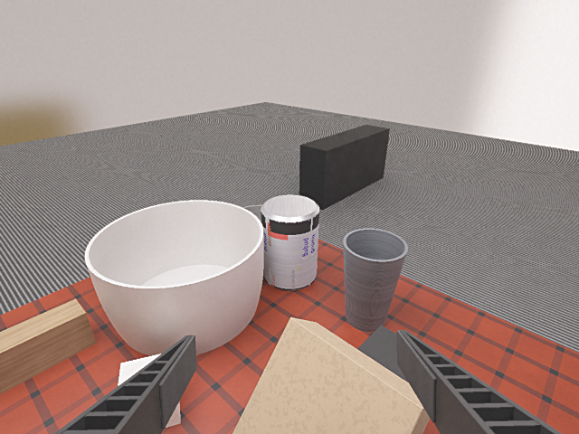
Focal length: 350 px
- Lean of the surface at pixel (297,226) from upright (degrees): 1
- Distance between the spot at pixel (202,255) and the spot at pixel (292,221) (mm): 171
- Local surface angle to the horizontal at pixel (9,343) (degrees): 1
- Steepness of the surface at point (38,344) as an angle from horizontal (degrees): 90
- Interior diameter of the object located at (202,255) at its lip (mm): 182
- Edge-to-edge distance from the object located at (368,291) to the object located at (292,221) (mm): 50
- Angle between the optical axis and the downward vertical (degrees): 63
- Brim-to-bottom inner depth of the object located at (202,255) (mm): 97
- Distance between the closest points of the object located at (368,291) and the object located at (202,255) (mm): 88
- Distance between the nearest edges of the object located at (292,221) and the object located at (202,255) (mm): 6
